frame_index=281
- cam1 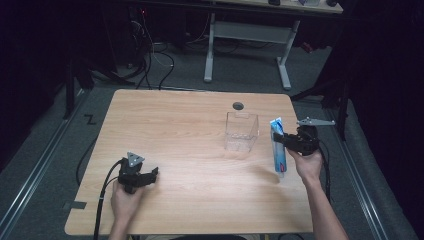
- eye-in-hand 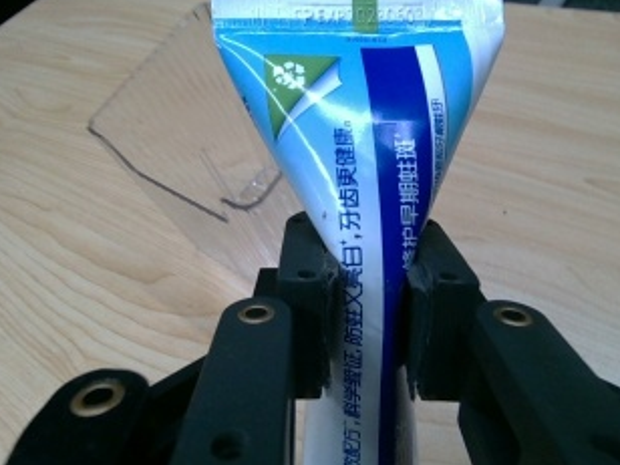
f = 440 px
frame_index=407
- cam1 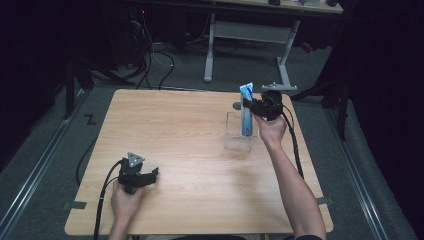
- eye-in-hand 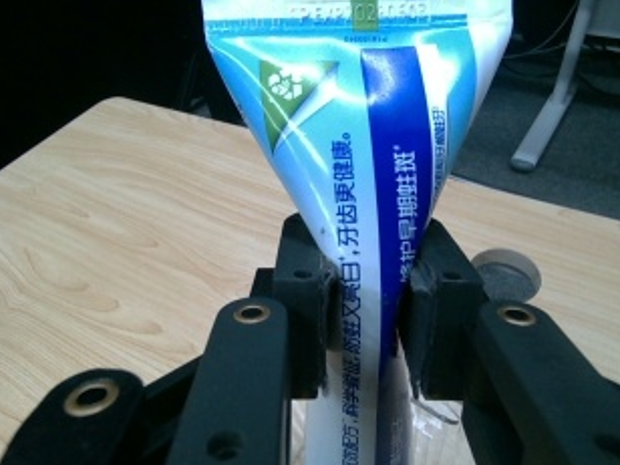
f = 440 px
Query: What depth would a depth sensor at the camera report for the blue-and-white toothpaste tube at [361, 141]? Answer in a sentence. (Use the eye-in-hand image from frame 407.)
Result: The blue-and-white toothpaste tube at [361, 141] is at a depth of 3.1 inches.
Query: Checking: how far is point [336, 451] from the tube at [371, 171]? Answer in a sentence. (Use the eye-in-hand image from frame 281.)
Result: The distance of point [336, 451] from the tube at [371, 171] is about 2.3 inches.
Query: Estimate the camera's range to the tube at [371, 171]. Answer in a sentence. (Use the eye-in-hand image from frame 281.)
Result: Looking through the camera, the tube at [371, 171] is about 3.2 inches away.
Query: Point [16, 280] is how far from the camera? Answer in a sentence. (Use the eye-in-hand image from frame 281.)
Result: As far as I can tell, point [16, 280] is 12.0 inches from the camera.
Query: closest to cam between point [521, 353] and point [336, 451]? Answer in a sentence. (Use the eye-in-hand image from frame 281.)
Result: Measured from the camera, the closer of point [521, 353] and point [336, 451] is point [521, 353].
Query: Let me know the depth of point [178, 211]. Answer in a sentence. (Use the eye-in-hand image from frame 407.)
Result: Point [178, 211] is at a depth of 16.4 inches.
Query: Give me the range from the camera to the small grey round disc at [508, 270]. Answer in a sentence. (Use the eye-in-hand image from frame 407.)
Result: As far as I can tell, the small grey round disc at [508, 270] is 12.3 inches from the camera.
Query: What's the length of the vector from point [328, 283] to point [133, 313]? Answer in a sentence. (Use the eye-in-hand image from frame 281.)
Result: The distance of point [328, 283] from point [133, 313] is about 8.7 inches.
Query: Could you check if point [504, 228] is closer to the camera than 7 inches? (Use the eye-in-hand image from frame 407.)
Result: No.
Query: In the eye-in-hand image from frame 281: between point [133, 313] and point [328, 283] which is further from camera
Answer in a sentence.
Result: As for point [133, 313] and point [328, 283], the farther away is point [133, 313].
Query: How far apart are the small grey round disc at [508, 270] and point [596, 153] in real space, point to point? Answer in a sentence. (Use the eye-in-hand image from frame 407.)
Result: The small grey round disc at [508, 270] and point [596, 153] sit about 46.1 inches from each other.
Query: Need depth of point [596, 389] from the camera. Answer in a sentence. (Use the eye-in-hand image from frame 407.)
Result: In camera coordinates, point [596, 389] has a depth of 2.2 inches.
